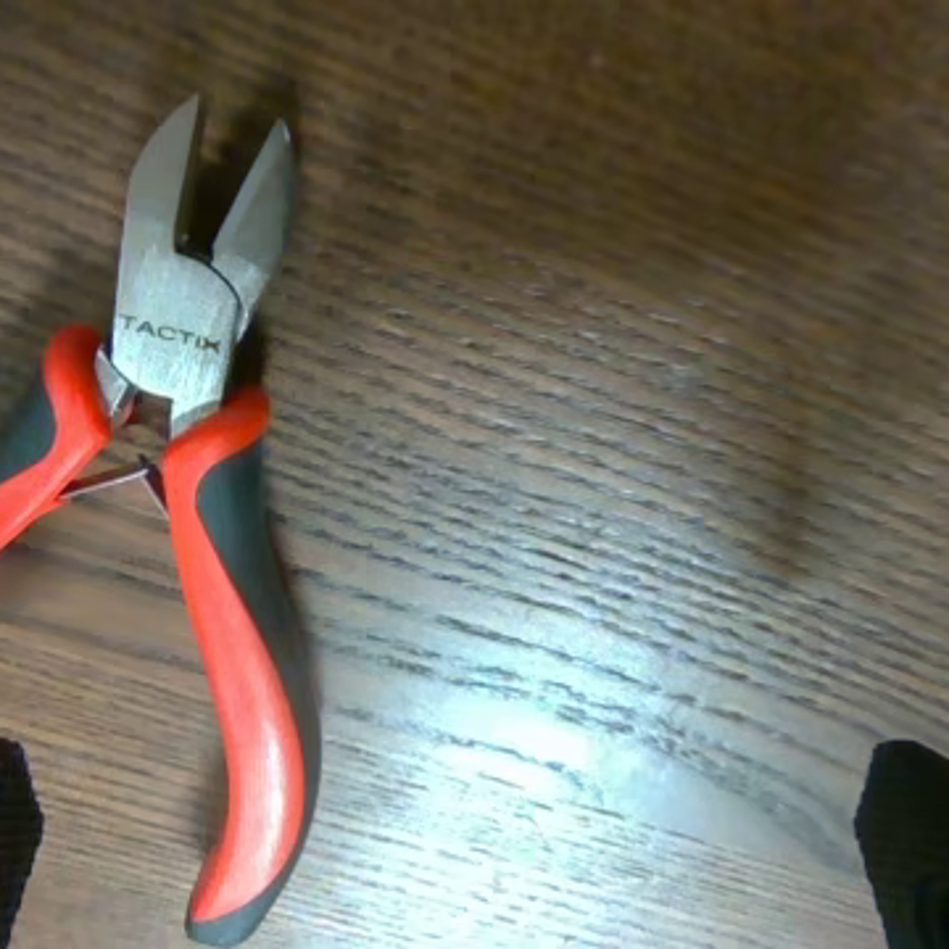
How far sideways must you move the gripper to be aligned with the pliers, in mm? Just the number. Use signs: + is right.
-25
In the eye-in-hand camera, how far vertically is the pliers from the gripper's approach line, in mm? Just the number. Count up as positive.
+51
